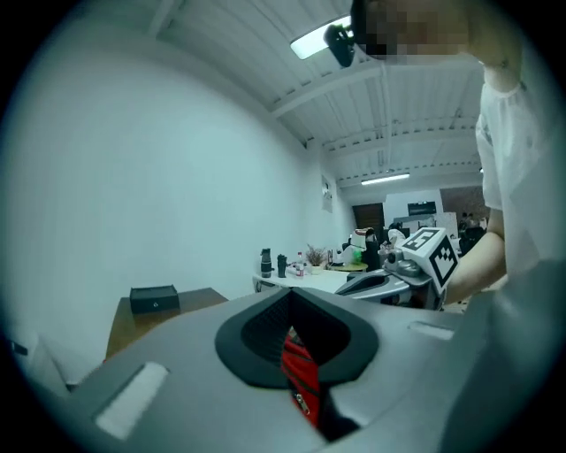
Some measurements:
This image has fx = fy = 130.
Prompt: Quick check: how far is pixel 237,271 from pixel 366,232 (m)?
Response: I get 1.77 metres.

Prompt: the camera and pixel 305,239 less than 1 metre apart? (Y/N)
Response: N.

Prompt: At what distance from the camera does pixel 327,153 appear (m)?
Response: 2.48 metres from the camera.

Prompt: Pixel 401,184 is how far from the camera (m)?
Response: It's 3.18 metres away.

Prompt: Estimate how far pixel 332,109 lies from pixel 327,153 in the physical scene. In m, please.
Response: Around 1.03 metres, point to point.

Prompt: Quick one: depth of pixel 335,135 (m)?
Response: The depth is 2.05 metres.

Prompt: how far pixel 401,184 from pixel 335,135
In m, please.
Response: 2.88 metres or so.

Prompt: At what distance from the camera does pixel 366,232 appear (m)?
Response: The depth is 1.78 metres.

